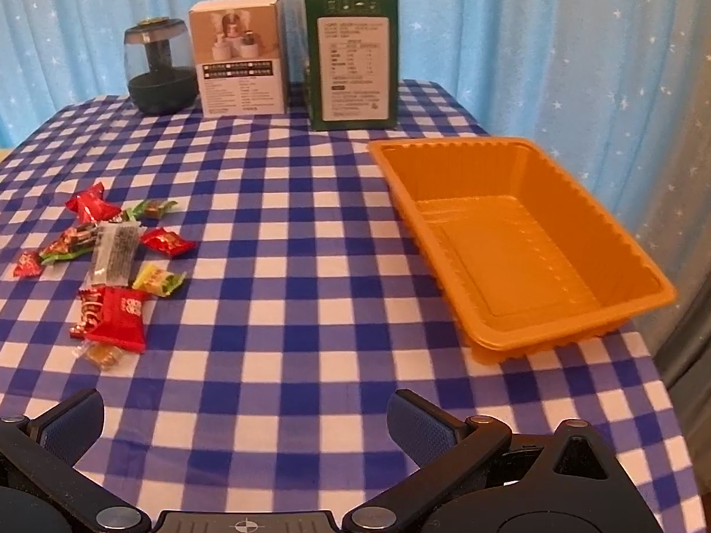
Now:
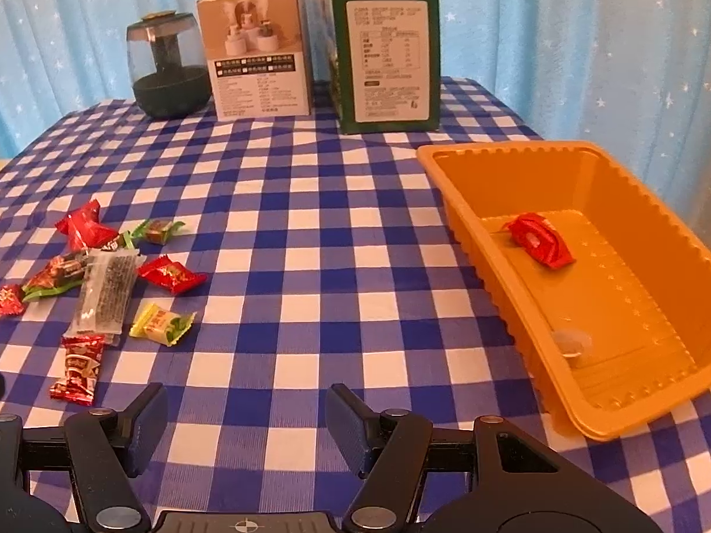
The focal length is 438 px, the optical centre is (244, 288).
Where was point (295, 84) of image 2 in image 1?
[273, 87]
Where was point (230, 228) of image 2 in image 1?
[214, 206]
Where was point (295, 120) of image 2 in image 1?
[272, 118]
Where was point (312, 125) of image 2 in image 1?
[286, 122]
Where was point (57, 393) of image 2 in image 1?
[76, 333]
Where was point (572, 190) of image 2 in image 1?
[507, 179]
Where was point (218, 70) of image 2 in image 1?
[205, 72]
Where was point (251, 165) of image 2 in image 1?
[232, 156]
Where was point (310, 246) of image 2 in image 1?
[280, 221]
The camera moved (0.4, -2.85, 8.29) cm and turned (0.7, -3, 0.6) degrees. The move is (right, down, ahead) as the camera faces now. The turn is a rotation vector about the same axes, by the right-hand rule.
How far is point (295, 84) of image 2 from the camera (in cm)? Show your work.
Match in image 1: (273, 87)
Lens distortion: too large to triangulate
Depth by eye ≈ 54.0 cm
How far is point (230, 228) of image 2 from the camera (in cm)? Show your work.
Match in image 1: (214, 206)
Lens distortion: small
With the camera's turn undone = (214, 206) rotated by (-0.7, 3, -0.6) degrees = (236, 212)
Shift in y = 212 − 228 = -16 px
Pixels from centre = 212 − 288 = -76 px
Depth = (focal length × move down − pixels from centre × move ahead) / shift = (438 × (-2.85) − (-76) × 8.29) / (-16) = (-1248.3 − (-630.04)) / (-16) = -618.26 / (-16) = 38.6 cm
